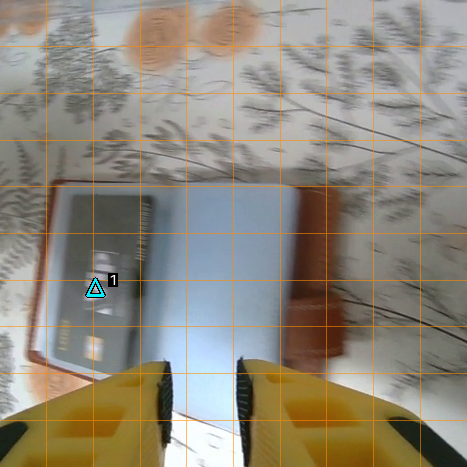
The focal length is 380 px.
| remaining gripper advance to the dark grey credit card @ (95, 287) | 9.0 cm |
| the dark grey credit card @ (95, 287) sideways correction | left: 5.2 cm |
